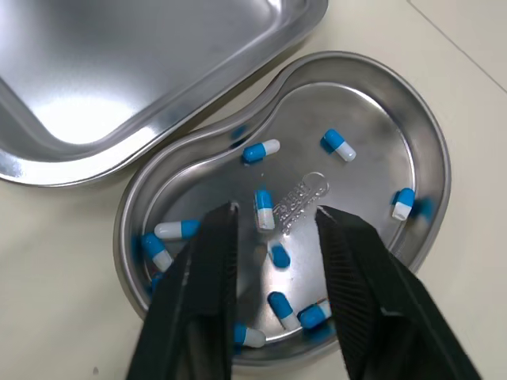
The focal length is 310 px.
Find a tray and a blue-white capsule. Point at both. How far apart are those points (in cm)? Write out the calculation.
Tray: at (103, 77), depth ~ 16.9 cm
Blue-white capsule: at (333, 138), depth ~ 18.0 cm
Difference across the image ~ 13.4 cm
Depth difference = 18.0 - 16.9 = 1.1 cm
Straight-line distance = sqrt(difference across the image**2 + depth difference**2) = sqrt(13.4**2 + 1.1**2) = 13.4 cm
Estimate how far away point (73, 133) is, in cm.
15.7
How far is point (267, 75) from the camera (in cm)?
18.8
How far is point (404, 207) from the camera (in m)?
0.172
